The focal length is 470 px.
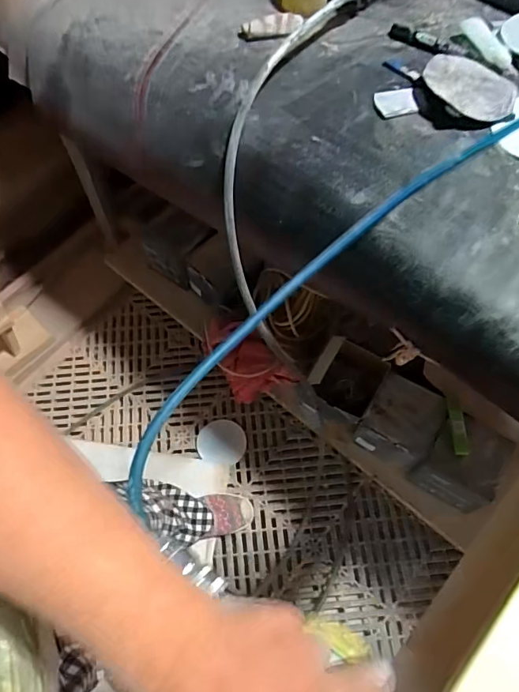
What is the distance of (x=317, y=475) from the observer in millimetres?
1072

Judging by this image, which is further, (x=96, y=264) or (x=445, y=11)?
(x=96, y=264)

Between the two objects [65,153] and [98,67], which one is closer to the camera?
[98,67]

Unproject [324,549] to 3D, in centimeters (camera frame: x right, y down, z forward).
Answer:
(14.2, 45.0, 99.5)

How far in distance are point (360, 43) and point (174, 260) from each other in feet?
1.915

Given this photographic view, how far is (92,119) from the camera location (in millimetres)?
737

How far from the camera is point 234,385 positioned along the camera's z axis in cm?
104.9

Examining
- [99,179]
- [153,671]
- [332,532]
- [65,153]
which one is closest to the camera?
[153,671]

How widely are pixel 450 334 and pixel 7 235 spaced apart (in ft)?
4.040

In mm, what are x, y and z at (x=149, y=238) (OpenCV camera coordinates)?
(-270, -257, 1173)

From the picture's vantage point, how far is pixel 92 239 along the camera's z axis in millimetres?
1315

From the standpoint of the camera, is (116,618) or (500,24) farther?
(500,24)

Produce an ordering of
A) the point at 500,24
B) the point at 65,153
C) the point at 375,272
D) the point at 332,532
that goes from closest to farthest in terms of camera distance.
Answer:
1. the point at 375,272
2. the point at 500,24
3. the point at 332,532
4. the point at 65,153

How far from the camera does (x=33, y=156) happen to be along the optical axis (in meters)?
1.172

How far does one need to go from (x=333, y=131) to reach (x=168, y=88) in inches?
9.14

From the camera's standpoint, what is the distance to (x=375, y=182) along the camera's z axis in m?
0.559

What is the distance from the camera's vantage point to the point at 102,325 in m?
1.286

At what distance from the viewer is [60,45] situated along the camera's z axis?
2.403ft

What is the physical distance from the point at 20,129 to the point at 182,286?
0.509 metres

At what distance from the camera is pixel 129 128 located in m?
0.675

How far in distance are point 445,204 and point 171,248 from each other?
2.344 feet

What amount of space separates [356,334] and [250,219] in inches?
17.91

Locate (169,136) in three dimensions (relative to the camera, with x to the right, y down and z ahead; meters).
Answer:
(-0.119, -0.272, 0.644)
